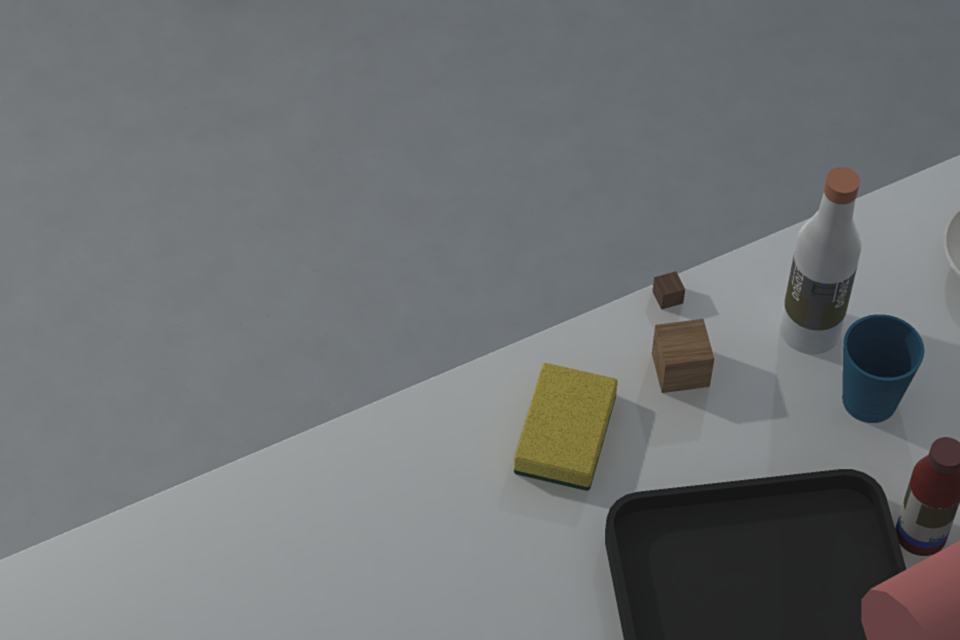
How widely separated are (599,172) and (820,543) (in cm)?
120.2

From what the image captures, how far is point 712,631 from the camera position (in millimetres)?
2113

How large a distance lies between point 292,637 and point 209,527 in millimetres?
139

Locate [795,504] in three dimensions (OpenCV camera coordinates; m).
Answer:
(0.292, 0.171, 2.192)

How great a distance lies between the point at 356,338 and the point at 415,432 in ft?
2.93

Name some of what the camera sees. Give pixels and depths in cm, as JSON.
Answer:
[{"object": "block", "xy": [682, 355], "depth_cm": 223.4}, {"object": "bottle", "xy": [931, 499], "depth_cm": 208.8}]

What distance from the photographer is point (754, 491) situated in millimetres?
2185

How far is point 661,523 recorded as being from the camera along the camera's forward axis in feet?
7.14

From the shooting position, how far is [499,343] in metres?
3.12

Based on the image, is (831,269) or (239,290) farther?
(239,290)

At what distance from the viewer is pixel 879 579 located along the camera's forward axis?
2147 millimetres

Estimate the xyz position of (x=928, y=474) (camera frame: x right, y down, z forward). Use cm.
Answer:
(39.3, 13.5, 207.9)

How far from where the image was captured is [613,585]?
7.023 feet

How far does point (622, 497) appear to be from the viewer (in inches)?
85.25

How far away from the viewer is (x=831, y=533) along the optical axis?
2174 mm

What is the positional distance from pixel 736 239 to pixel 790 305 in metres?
0.97

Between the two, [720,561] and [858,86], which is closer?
[720,561]

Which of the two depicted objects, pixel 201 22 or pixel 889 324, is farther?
pixel 201 22
